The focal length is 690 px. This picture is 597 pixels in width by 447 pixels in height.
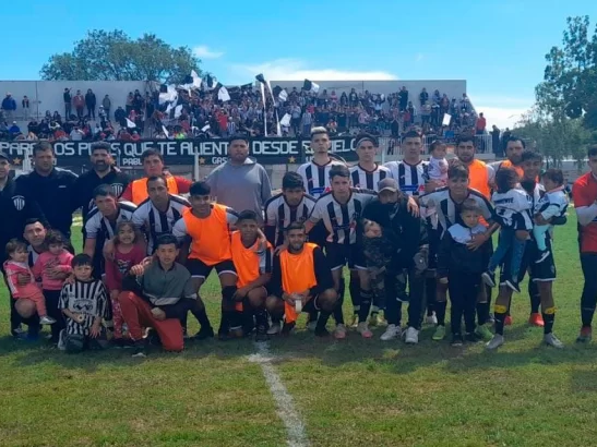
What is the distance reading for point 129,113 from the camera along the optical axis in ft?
118

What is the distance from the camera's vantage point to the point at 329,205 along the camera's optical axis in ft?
24.3

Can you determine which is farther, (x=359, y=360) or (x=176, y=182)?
(x=176, y=182)

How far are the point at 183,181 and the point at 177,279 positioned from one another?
202cm

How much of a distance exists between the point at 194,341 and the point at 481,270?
9.78 ft

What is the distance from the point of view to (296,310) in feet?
23.1

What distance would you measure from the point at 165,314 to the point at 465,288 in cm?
296

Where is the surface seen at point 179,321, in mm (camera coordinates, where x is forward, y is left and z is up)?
(6854, 1193, -980)

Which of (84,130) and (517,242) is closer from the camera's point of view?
(517,242)

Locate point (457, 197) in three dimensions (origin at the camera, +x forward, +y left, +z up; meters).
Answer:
(7.00, -1.60, 0.26)

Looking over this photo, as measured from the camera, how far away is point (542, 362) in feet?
20.2

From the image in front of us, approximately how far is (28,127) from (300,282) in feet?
97.7

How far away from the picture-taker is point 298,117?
36.4m

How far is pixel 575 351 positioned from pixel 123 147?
23900 mm

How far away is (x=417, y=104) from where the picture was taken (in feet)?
133

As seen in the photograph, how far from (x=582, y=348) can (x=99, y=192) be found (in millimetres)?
5007

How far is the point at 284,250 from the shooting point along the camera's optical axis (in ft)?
23.5

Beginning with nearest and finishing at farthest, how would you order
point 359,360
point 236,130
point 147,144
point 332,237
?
point 359,360, point 332,237, point 147,144, point 236,130

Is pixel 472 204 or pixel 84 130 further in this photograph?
pixel 84 130

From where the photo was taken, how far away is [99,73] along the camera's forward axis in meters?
73.1

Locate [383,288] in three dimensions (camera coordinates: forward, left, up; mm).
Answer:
(7312, -896, -685)

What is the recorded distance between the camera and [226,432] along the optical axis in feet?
14.8

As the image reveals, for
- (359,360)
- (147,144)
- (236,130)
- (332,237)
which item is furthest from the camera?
(236,130)
